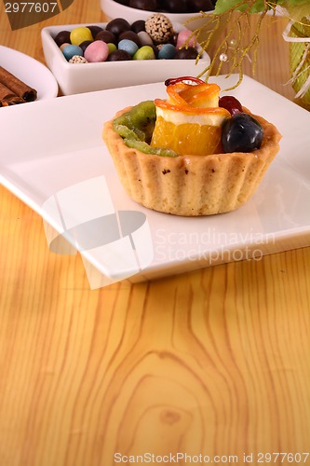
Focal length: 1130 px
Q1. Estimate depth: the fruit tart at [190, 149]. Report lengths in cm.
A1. Approximately 52.0 cm

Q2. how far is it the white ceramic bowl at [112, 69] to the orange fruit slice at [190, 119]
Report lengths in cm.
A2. Approximately 14.2 cm

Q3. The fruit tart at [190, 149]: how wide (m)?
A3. Approximately 0.077 m

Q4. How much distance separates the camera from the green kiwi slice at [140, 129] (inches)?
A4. Approximately 21.5 in

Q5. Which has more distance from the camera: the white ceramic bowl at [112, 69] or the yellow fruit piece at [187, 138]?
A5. The white ceramic bowl

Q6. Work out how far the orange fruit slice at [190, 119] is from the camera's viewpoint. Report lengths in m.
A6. Approximately 0.514 m

